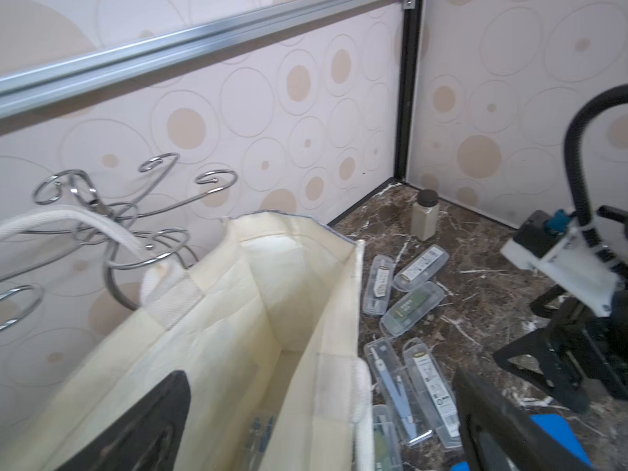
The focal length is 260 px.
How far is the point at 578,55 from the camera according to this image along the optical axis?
429 mm

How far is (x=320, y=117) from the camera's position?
0.569 meters

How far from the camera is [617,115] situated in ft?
1.408

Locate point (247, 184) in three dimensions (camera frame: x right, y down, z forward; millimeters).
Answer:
(-131, -96, 530)

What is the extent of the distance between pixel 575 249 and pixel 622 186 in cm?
41.5

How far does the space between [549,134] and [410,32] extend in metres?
0.357

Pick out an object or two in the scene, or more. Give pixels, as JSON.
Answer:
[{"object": "loop handle", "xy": [69, 212]}]

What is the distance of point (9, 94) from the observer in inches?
10.83

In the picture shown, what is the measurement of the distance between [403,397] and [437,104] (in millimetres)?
620

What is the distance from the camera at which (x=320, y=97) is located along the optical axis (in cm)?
54.8

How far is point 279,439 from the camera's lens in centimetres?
18.6

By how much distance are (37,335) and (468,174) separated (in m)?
0.911

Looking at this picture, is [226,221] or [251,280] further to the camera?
[251,280]

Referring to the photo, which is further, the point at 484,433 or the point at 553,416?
the point at 553,416

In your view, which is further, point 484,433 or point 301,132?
point 301,132

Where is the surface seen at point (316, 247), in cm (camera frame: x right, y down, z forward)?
(0.3, 1.2, 26.7)

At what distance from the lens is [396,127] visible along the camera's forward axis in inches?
29.40

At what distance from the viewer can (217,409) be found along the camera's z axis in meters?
0.306
